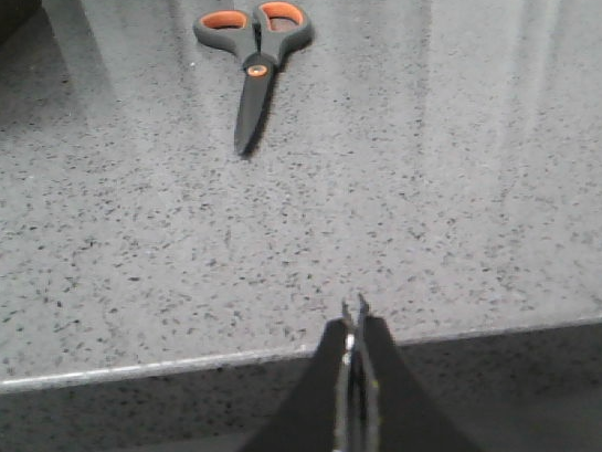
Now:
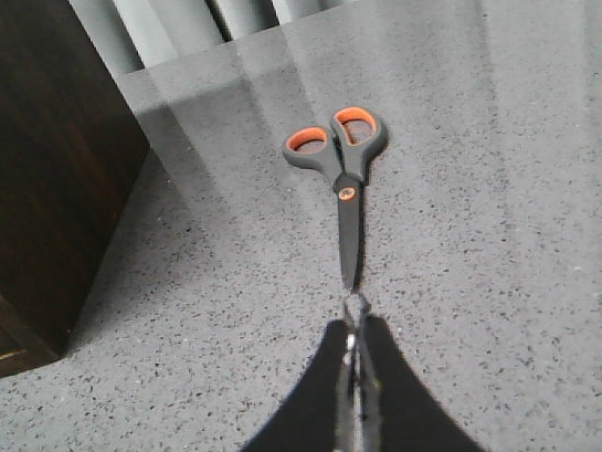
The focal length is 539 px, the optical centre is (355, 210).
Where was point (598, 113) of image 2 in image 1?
[528, 49]
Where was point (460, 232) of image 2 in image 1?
[372, 123]
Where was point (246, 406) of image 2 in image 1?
[89, 244]
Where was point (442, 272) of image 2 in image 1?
[346, 153]
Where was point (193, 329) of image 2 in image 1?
[44, 169]
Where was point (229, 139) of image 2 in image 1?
[135, 12]
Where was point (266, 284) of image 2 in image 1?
[144, 140]
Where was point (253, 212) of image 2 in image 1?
[146, 77]
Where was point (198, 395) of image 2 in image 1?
[31, 228]
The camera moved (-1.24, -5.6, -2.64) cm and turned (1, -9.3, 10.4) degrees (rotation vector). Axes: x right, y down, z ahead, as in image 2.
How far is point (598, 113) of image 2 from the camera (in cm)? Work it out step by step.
Match in image 1: (528, 49)
Lens distortion: small
Without the rotation = (528, 49) rotated by (-1, 9.3, -10.4) degrees = (595, 11)
Shift in y = 11 - 113 = -102 px
Pixels from centre = 11 - 210 = -199 px
Depth = (focal length * move down - pixels from centre * move ahead) / shift = (539 * (-5.6) - (-199) * (-2.64)) / (-102) = (-3018.4 - 525.36) / (-102) = -3543.76 / (-102) = 34.7 cm
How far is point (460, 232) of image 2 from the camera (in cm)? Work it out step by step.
Match in image 1: (372, 123)
Lens distortion: small
Without the rotation = (372, 123) rotated by (-1, 9.3, -10.4) degrees = (445, 122)
Shift in y = 122 - 232 = -110 px
Pixels from centre = 122 - 210 = -88 px
Depth = (focal length * move down - pixels from centre * move ahead) / shift = (539 * (-5.6) - (-88) * (-2.64)) / (-110) = (-3018.4 - 232.32) / (-110) = -3250.72 / (-110) = 29.6 cm
